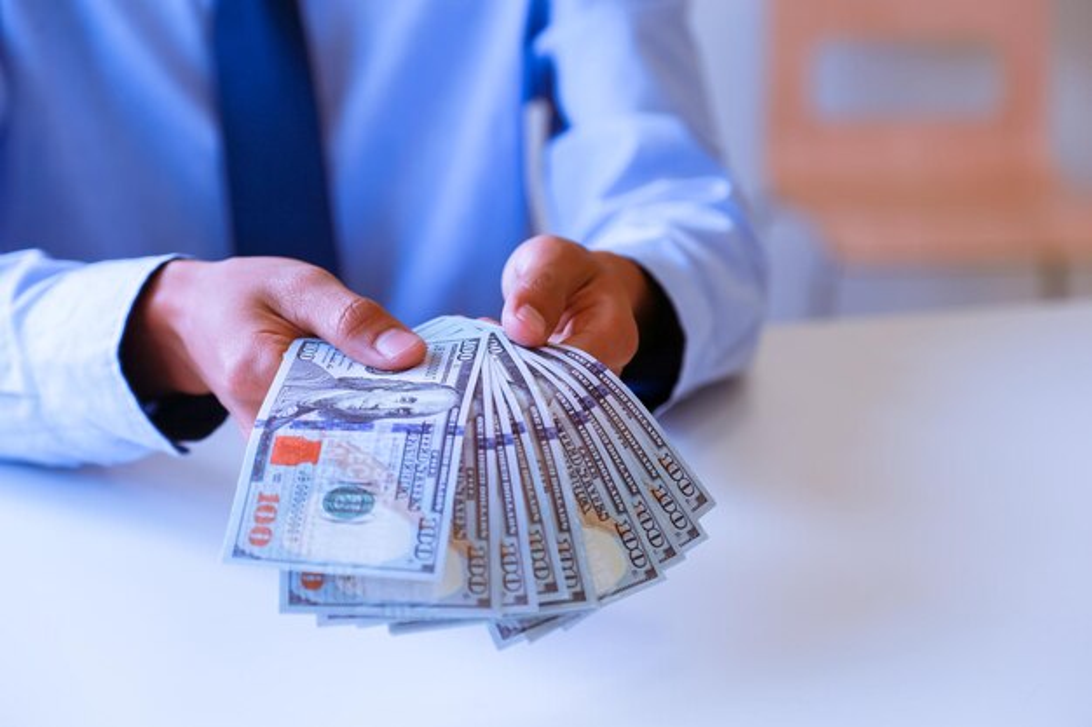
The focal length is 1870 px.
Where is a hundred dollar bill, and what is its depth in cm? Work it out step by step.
Pixel: (543, 475)
Opposite edges: (501, 335), (581, 607)
Apparent size = √((581 − 501)² + (607 − 335)²) = 284 px
Physical size ≈ 9.3 cm
Depth = focal length × physical size / apparent size = 1870 × 9.3 / 284 = 61.2 cm
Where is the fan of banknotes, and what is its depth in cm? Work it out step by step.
Pixel: (459, 489)
Opposite edges: (239, 482), (710, 499)
Apparent size = √((710 − 239)² + (499 − 482)²) = 471 px
Physical size ≈ 15.2 cm
Depth = focal length × physical size / apparent size = 1870 × 15.2 / 471 = 60.3 cm
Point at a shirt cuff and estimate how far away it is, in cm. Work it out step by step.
Pixel: (91, 363)
Opposite edges: (84, 265), (98, 462)
Apparent size = √((98 − 84)² + (462 − 265)²) = 197 px
Physical size ≈ 7.5 cm
Depth = focal length × physical size / apparent size = 1870 × 7.5 / 197 = 71.2 cm
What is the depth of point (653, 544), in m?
0.611
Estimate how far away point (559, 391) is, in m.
0.639
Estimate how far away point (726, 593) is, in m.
0.638
